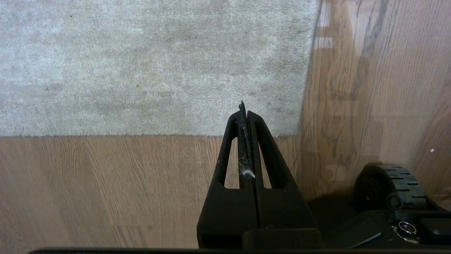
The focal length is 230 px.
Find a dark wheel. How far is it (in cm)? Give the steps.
Position in the image: (384, 181)
Edges: (354, 188), (420, 186)
Apparent span = √((420 − 354)² + (188 − 186)²) = 66 px
Physical span ≈ 13.2 cm
Distance from the camera = focal length × physical span / apparent span = 230 × 13.2 / 66 = 46.0 cm
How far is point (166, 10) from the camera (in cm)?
39.9
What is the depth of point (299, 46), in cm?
41.3
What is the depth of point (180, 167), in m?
0.545
